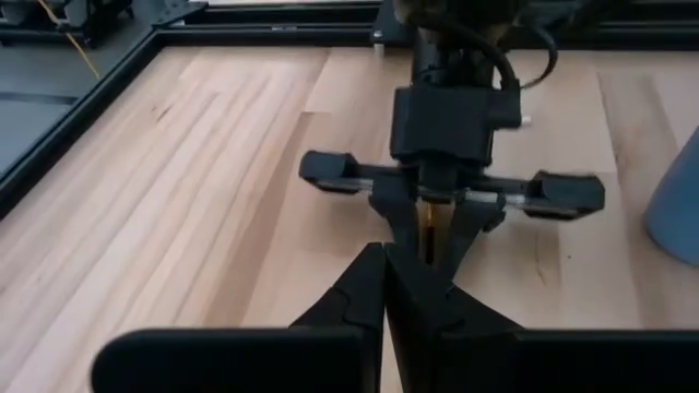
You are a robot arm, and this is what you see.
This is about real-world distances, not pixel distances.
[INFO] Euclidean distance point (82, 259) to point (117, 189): 7.4 cm
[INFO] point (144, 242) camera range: 29.2 cm
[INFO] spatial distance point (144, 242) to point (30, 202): 15.2 cm
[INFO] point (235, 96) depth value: 39.5 cm
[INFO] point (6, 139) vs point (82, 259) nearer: Point (82, 259)
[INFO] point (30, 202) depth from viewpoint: 34.0 cm
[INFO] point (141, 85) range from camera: 43.6 cm
